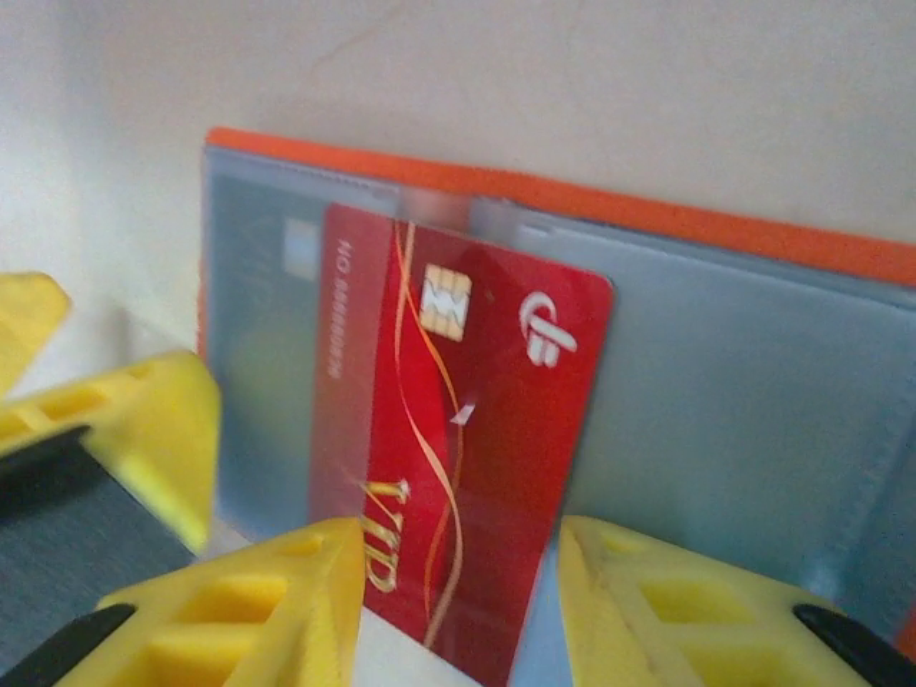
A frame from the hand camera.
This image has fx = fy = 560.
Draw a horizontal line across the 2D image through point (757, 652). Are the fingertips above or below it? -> above
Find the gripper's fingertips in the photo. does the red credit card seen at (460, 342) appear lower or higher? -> higher
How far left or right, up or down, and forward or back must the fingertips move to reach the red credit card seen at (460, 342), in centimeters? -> 0.1 to the left, 2.9 up and 1.7 forward
